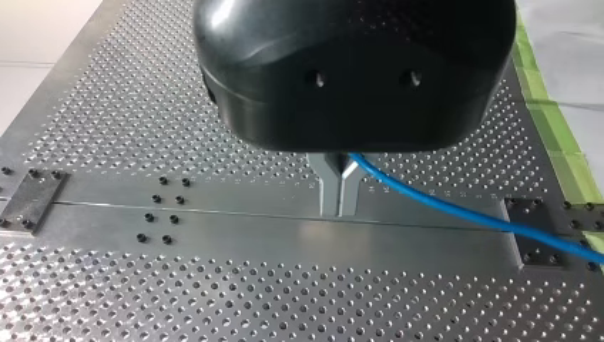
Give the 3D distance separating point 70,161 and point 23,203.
8.2 centimetres
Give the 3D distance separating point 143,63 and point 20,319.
46.0 centimetres
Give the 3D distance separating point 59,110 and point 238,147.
29.1 centimetres
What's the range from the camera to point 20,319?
44.9 centimetres
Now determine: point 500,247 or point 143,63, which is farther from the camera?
point 143,63
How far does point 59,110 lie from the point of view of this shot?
66.5 centimetres
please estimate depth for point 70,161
59.6 centimetres
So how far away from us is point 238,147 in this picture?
62.0 centimetres
